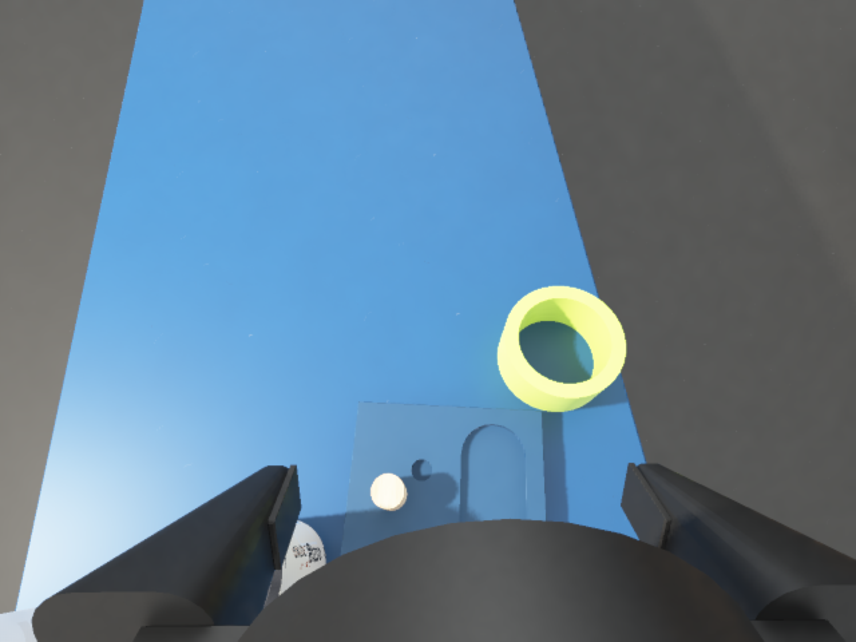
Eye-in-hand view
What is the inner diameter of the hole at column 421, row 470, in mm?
17
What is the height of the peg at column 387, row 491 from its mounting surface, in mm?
34
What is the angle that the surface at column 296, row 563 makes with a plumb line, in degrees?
0
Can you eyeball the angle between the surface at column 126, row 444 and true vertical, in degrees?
90
